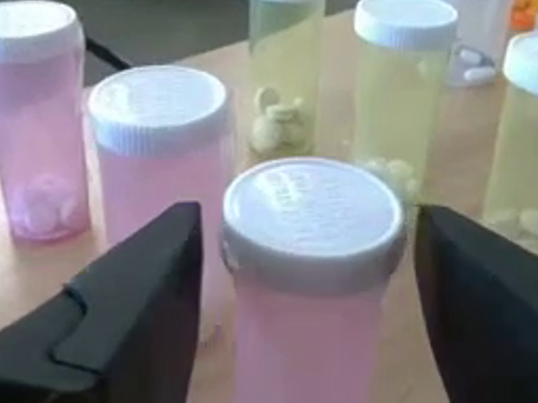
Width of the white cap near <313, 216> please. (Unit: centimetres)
2.6 centimetres.
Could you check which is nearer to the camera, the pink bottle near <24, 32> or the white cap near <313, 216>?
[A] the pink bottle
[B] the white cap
[B] the white cap
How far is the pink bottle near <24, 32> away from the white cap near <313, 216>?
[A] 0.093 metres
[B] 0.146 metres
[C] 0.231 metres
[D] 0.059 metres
[A] 0.093 metres
